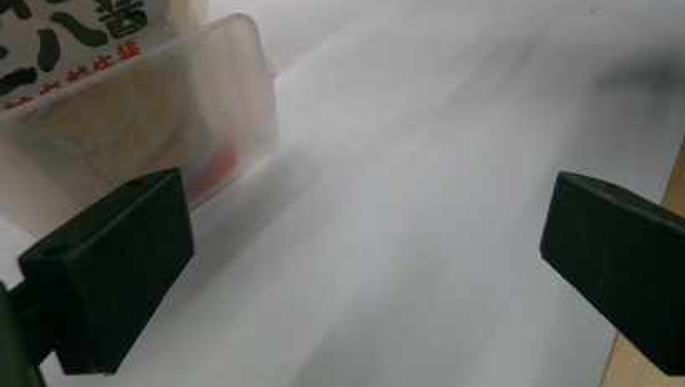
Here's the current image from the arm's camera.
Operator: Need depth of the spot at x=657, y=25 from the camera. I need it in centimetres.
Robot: 32.1 centimetres
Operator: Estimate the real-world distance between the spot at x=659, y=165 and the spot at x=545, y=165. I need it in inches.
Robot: 2.5 inches
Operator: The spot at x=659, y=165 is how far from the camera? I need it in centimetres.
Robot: 21.1 centimetres
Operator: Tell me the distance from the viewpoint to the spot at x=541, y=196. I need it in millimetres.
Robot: 198 millimetres
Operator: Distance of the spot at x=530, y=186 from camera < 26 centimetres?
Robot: yep
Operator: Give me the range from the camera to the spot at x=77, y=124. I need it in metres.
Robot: 0.127 metres
